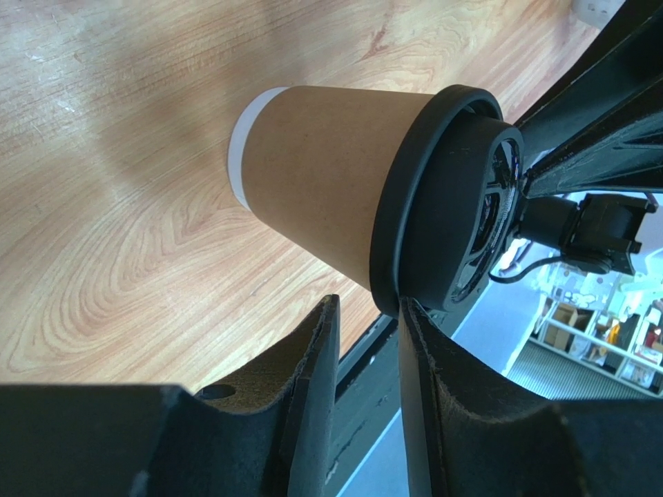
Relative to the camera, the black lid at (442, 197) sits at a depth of 13.1 cm.
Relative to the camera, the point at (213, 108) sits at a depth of 18.0 cm.
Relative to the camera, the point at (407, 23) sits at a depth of 25.6 cm.
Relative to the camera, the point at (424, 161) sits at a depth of 13.1 cm.
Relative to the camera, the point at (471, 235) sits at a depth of 12.9 cm.
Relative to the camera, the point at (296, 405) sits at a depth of 7.1 cm.
